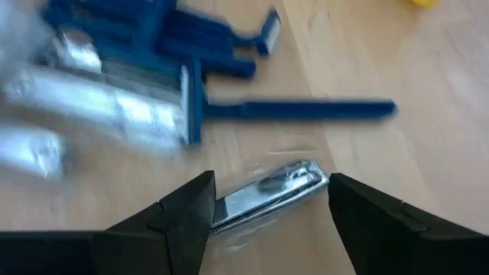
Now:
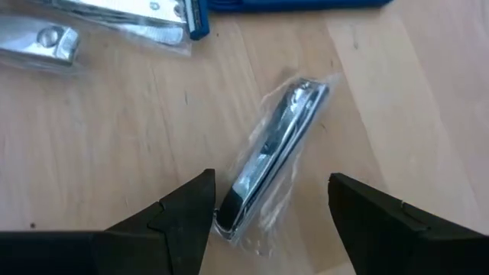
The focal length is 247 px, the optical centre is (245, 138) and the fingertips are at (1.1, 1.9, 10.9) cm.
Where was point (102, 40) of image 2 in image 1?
[93, 147]
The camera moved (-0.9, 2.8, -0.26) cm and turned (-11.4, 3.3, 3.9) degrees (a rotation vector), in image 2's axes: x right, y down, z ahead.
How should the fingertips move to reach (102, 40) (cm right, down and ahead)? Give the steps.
Match in image 1: (93, 147)
Lens distortion: small
With the camera's turn undone = (93, 147) rotated by (11.4, -3.3, -3.9) degrees = (71, 108)
Parallax in y = 108 - 40 = 68 px
Pixels from centre = 108 - 138 = -30 px
Depth = (focal length * move down - pixels from centre * move ahead) / parallax = (247 * 2.8 - (-30) * (-0.26)) / 68 = (691.6 - 7.8) / 68 = 683.8 / 68 = 10.1 cm
Right of the camera: about -6.0 cm
Down from the camera: about -4.1 cm
Offset = (right, down, depth) - fingertips = (-6.0, -4.1, 10.1) - (1.1, 1.9, 10.9) = (-7.1, -6.0, -0.8) cm
Would the fingertips close on that exact spot? no
